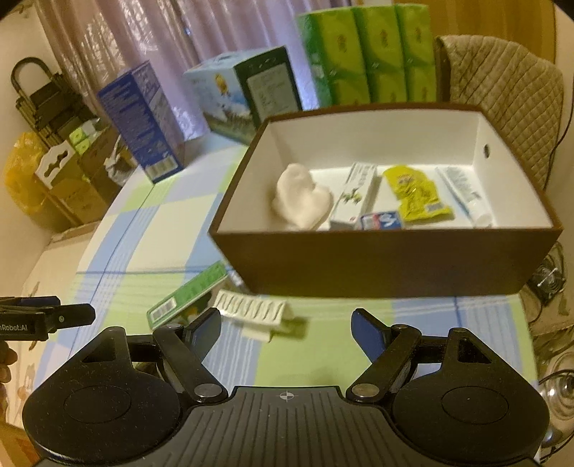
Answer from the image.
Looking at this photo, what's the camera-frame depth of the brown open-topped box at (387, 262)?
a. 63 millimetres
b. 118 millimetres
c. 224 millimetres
c.
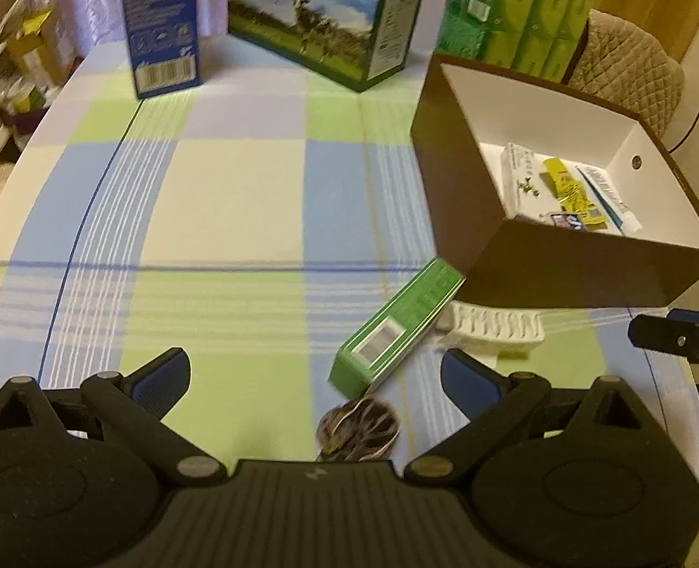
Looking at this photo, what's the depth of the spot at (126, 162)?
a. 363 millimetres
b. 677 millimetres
a.
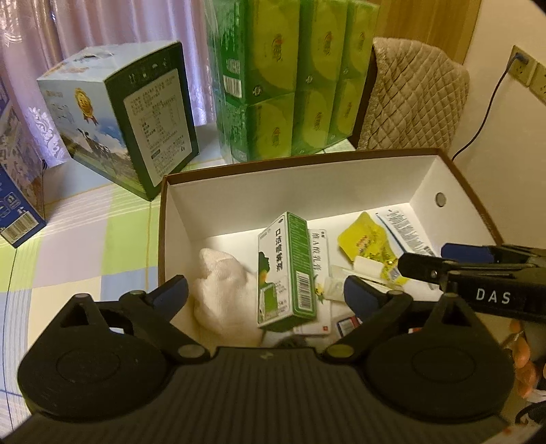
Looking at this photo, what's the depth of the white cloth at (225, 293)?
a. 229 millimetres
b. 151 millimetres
a.
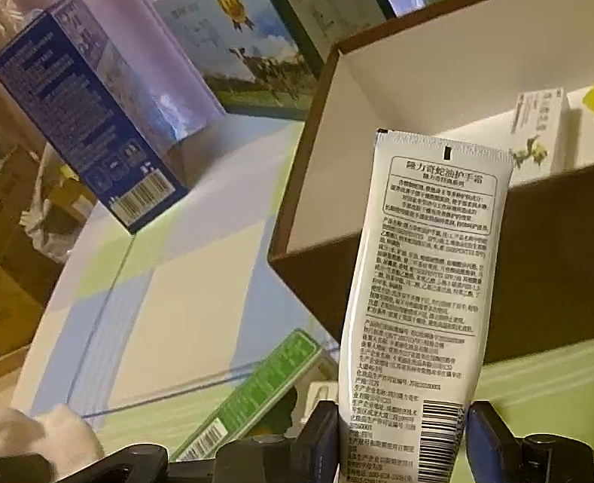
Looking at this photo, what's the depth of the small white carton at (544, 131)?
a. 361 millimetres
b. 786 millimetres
a.
